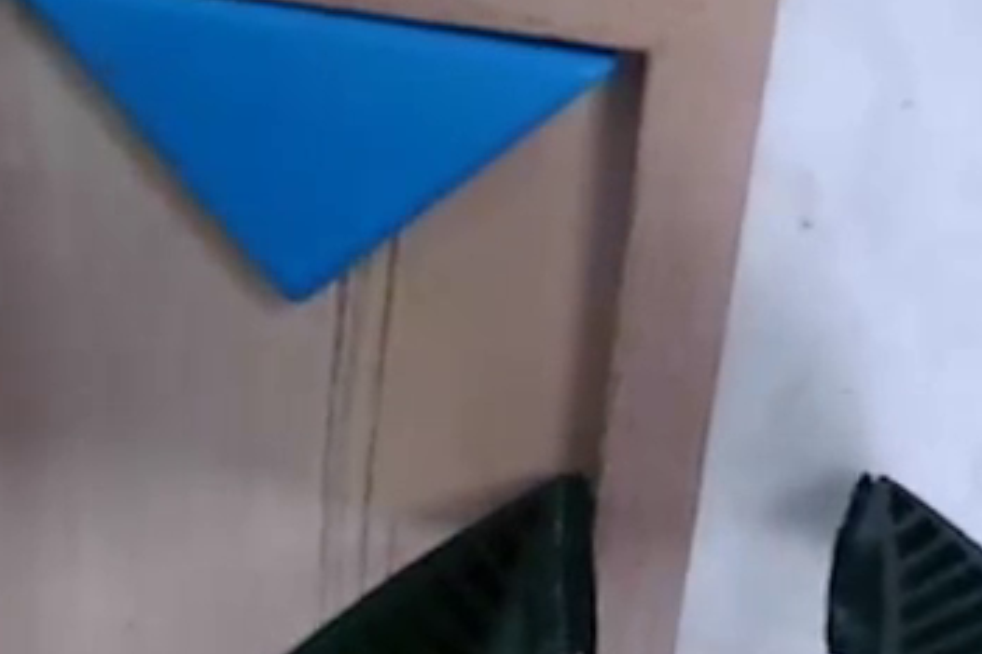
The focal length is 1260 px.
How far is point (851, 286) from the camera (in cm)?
11.4
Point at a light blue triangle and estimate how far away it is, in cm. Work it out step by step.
Pixel: (314, 127)
Edges: (272, 280), (313, 9)
Apparent span = √((313 − 272)² + (280 − 9)²) = 274 px
Physical span ≈ 2.4 cm
Depth = focal length × physical span / apparent span = 1260 × 2.4 / 274 = 11.0 cm
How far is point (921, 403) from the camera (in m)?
0.118
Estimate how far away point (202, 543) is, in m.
0.125
